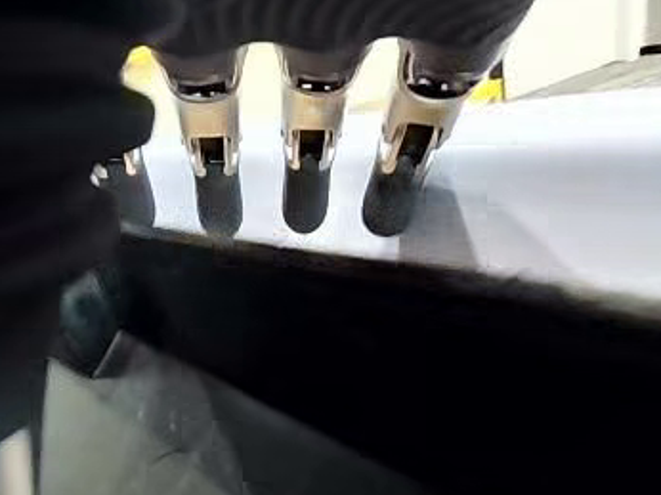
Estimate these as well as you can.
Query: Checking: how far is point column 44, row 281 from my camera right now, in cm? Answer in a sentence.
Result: Point column 44, row 281 has a depth from the camera of 6.0 cm.
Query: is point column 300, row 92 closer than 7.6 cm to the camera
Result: No
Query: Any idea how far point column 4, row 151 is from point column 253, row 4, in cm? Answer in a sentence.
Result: Going straight from point column 4, row 151 to point column 253, row 4 covers 4.4 cm.
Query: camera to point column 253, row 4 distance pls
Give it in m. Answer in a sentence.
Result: Relative to the camera, point column 253, row 4 sits at a depth of 0.084 m.
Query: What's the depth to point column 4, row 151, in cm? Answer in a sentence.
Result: Looking through the camera, point column 4, row 151 is about 5.2 cm away.
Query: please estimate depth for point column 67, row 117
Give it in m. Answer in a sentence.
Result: The distance between the lens and point column 67, row 117 is 0.056 m.
